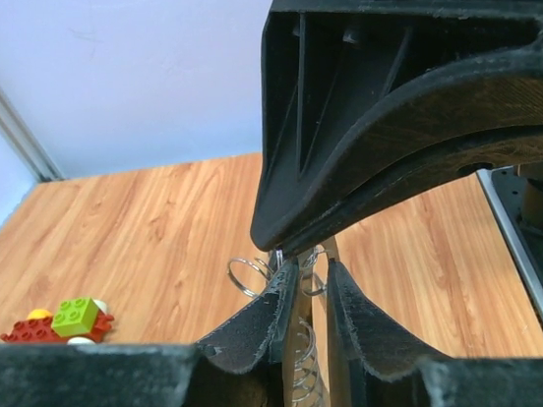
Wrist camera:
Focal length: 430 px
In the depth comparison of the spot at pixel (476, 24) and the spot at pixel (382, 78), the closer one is the spot at pixel (476, 24).
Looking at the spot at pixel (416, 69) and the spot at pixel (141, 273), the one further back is the spot at pixel (141, 273).
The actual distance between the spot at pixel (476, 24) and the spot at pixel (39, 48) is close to 768 millimeters.
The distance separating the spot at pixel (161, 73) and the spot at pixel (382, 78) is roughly 660 millimeters.
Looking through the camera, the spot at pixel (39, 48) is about 695 millimeters away.
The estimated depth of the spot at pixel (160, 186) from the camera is 682 millimeters.
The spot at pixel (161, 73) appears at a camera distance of 704 millimeters.
